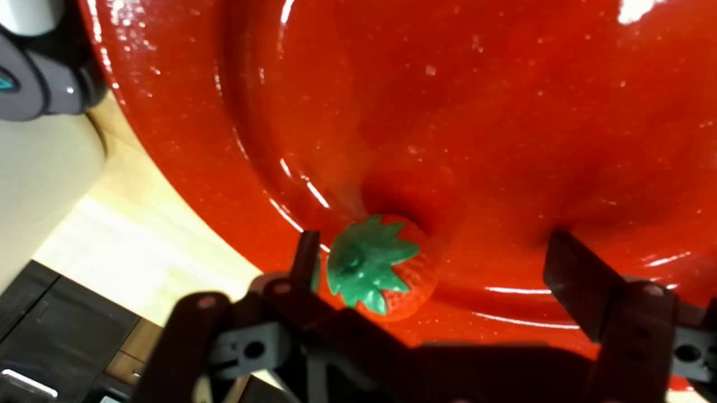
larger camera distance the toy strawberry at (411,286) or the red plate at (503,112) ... The toy strawberry
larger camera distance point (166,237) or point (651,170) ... Point (166,237)
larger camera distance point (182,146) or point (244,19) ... Point (182,146)
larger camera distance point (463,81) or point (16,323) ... Point (16,323)
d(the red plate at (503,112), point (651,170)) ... 1.9 in
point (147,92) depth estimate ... 5.5 in
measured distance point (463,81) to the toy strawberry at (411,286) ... 3.0 in
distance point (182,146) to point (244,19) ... 2.2 in
